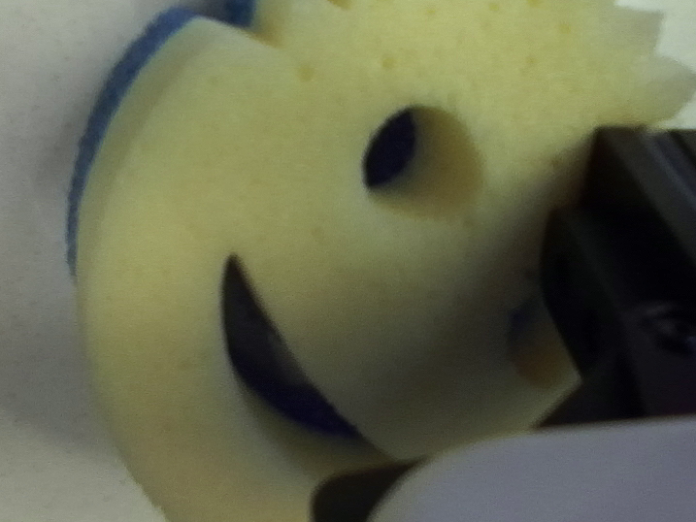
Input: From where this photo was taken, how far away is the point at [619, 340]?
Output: Roughly 11.7cm
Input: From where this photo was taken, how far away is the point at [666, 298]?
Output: Roughly 12.6cm
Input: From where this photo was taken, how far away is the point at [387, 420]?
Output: Roughly 15.7cm
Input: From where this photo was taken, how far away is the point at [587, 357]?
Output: Roughly 13.9cm
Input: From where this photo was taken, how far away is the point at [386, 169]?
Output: Roughly 16.2cm
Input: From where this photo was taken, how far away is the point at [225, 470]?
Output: Roughly 15.1cm
